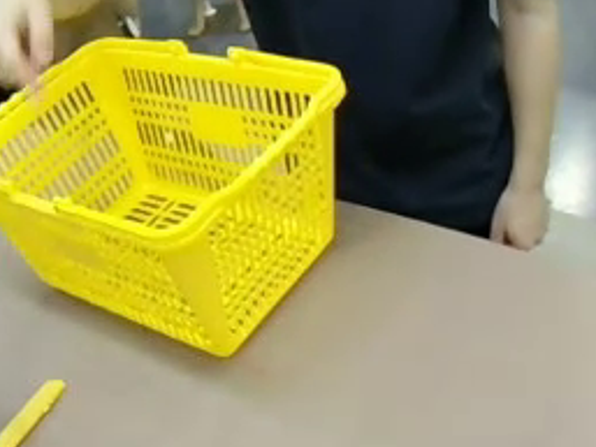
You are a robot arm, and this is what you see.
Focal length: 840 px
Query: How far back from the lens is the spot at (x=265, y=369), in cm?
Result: 76
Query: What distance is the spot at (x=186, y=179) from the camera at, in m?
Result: 0.97
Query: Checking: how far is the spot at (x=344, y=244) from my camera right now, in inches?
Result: 34
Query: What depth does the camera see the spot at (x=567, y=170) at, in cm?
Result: 235
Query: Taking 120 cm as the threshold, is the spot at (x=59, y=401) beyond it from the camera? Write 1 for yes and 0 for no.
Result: 0
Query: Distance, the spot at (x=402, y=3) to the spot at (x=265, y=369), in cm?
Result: 41
